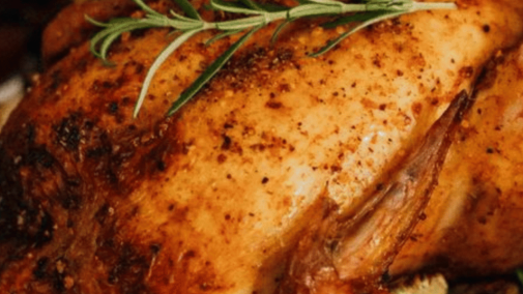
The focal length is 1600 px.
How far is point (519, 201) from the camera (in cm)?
47.1
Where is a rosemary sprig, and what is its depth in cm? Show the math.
Pixel: (252, 16)
Endpoints: (90, 40), (451, 3)
Apparent span = sqrt((451 - 90)^2 + (40 - 3)^2) = 363 px
Real span: about 10.3 cm
Distance from the camera = focal length * real span / apparent span = 1600 * 10.3 / 363 = 45.4 cm
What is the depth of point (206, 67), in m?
0.456
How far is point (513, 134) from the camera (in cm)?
46.2
